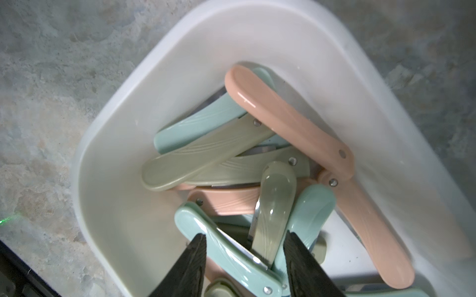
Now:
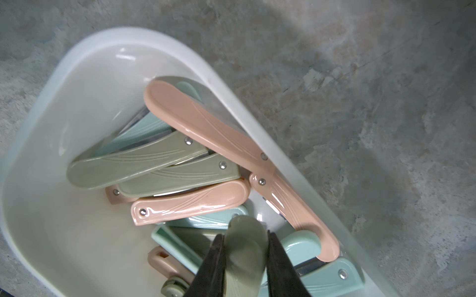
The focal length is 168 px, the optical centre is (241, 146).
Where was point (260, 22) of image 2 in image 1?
[347, 13]
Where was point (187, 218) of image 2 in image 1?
[240, 218]
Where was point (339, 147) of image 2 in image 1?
[423, 153]
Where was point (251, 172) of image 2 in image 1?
[323, 169]
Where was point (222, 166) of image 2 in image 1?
[292, 162]
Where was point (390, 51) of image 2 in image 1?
out of view
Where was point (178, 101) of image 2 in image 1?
[257, 86]
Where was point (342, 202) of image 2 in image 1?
[421, 218]
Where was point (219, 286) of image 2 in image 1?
on the gripper
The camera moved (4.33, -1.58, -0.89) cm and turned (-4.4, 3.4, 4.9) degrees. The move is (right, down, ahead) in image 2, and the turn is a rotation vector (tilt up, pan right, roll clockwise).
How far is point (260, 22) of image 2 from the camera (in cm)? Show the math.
In image 1: (347, 13)
Lens distortion: small, but non-square pixels can throw off triangulation
Estimated depth ≈ 11.7 cm
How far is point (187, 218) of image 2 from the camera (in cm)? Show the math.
In image 1: (240, 218)
Lens distortion: small, but non-square pixels can throw off triangulation
Estimated depth ≈ 14.7 cm
